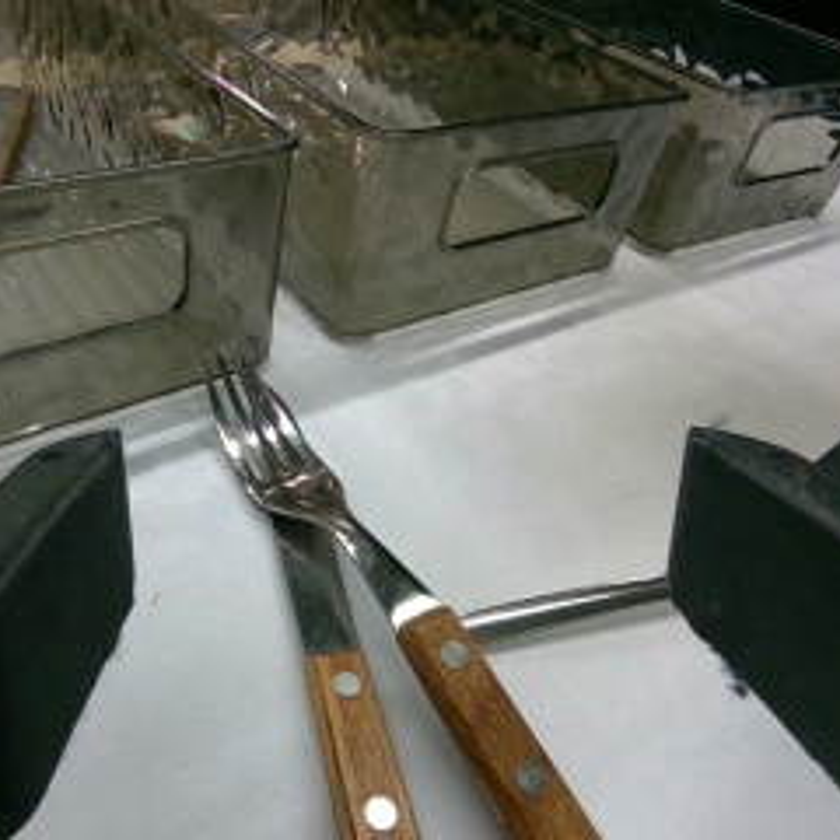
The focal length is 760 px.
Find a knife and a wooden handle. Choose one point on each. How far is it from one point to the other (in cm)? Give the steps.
Knife: pixel (344, 687), depth ≈ 16.2 cm
Wooden handle: pixel (537, 803), depth ≈ 14.1 cm
Difference in the image plane ≈ 3.9 cm
Depth difference = 16.2 − 14.1 = 2.1 cm
Straight-line distance = √(difference in the image plane² + depth difference²) = √(3.9² + 2.1²) = 4.4 cm
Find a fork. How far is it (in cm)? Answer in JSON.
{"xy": [288, 481], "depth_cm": 21.1}
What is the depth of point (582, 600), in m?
0.197
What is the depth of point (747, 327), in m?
0.318
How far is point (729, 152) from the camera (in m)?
0.328
